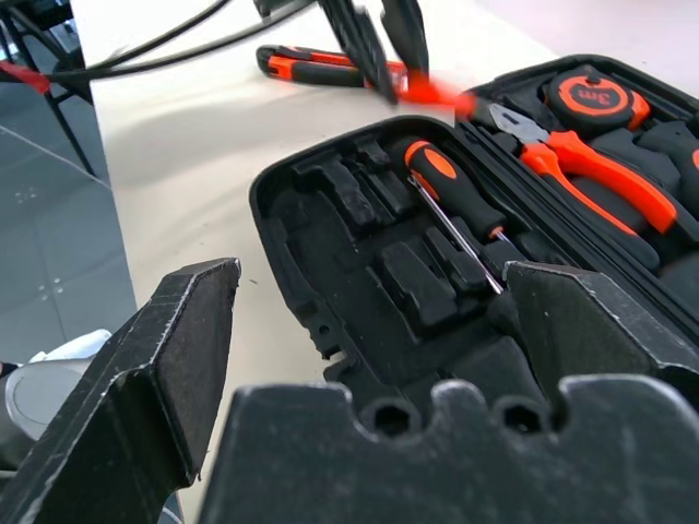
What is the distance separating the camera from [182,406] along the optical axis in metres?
0.064

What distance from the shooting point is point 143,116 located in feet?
1.210

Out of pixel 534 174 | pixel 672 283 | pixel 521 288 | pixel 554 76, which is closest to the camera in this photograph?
pixel 521 288

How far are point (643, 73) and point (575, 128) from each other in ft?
0.237

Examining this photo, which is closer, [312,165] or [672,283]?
[672,283]

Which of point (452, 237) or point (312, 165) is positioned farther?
point (312, 165)

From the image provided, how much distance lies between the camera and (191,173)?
0.321 m

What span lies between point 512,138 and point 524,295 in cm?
21.6

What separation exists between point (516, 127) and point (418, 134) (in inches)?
2.51

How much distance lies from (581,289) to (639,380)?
0.92 inches

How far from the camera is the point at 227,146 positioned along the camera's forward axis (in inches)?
13.24

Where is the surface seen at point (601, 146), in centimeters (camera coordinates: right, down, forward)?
(16.1, -7.1, 26.7)

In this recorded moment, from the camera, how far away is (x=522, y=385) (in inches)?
7.28

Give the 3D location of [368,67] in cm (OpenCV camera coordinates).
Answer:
(1.6, -12.7, 28.4)

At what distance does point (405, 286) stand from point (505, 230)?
2.82 inches

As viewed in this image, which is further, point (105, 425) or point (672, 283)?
point (672, 283)

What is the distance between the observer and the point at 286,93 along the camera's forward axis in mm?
376

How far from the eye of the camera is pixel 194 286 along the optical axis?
2.89 inches

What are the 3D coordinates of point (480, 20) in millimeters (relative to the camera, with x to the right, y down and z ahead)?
(137, -242, 432)

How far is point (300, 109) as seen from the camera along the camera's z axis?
360 mm

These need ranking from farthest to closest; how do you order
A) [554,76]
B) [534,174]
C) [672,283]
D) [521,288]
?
[554,76]
[534,174]
[672,283]
[521,288]

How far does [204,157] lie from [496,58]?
0.883 feet

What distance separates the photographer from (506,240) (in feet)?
0.768
